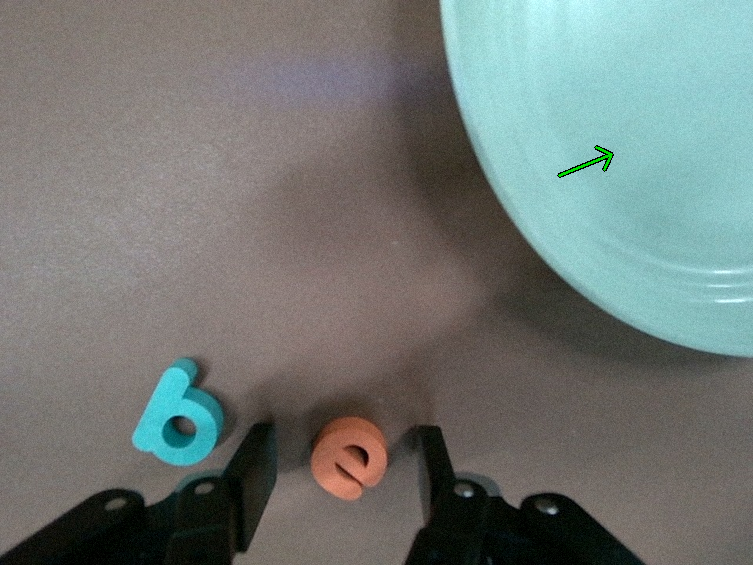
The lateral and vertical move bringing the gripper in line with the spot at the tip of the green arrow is 0.080 m right and 0.101 m up.
